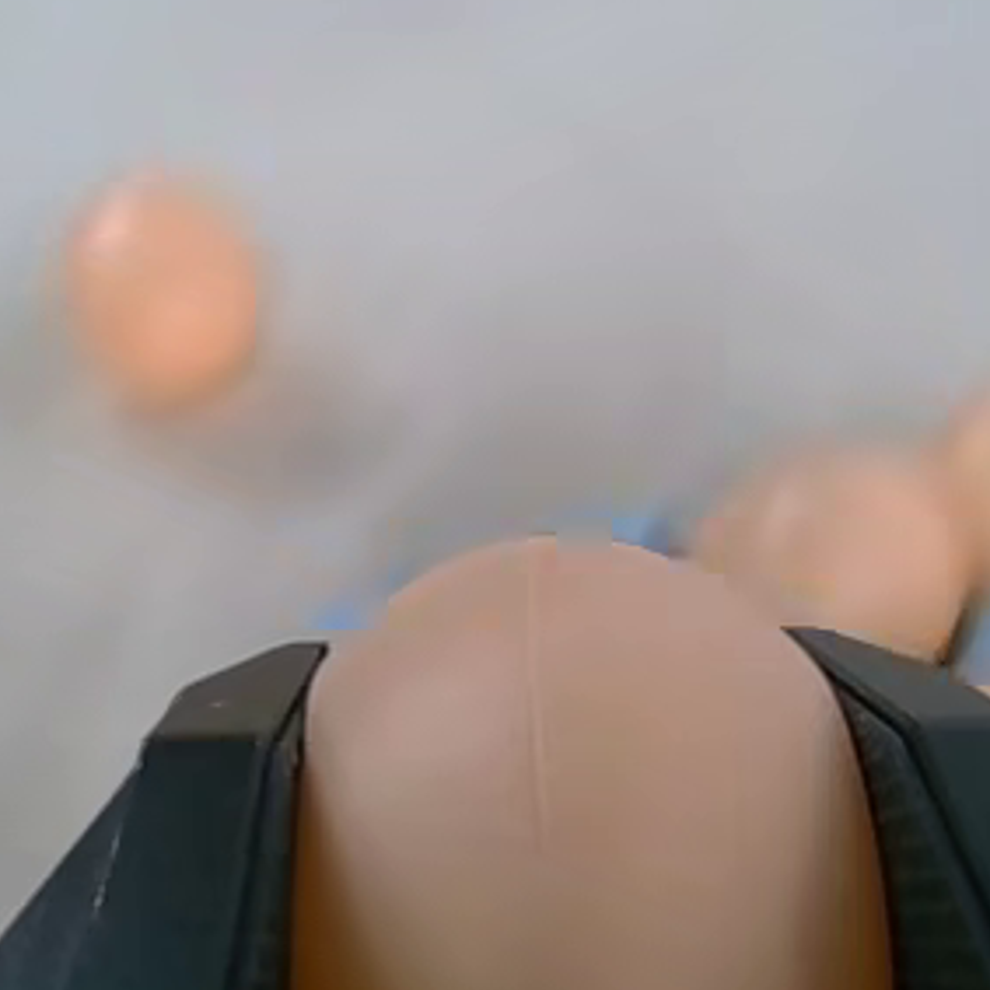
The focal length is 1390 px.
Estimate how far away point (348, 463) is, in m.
0.287
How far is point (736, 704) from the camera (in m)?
0.080
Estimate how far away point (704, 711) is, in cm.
7.9
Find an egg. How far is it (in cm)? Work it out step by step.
Pixel: (837, 536)
Opposite edges: (717, 505), (968, 570)
Size in the image = √((968 - 717)² + (570 - 505)²) = 259 px
Real size ≈ 3.9 cm
Distance from the camera = focal length × real size / size in the image = 1390 × 3.9 / 259 = 20.9 cm
